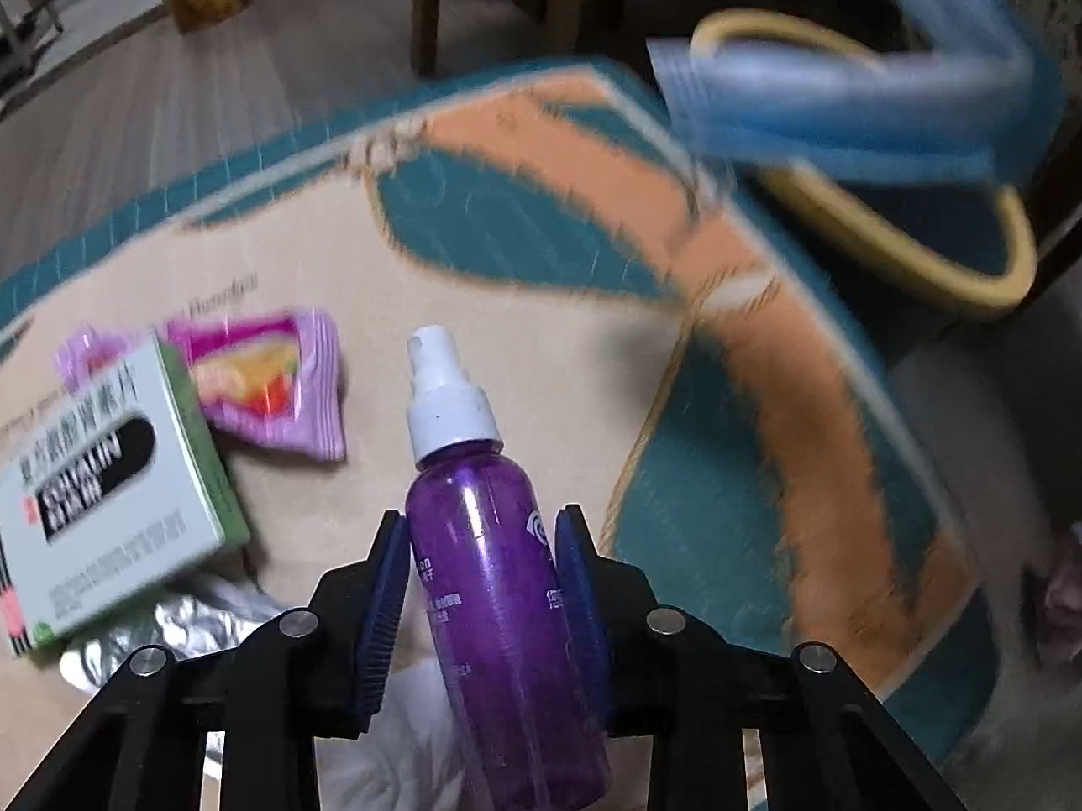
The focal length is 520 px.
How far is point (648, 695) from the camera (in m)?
0.07
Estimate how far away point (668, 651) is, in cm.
7.1
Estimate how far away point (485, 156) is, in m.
0.23
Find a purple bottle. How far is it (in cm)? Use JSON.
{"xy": [533, 751], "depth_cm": 8.9}
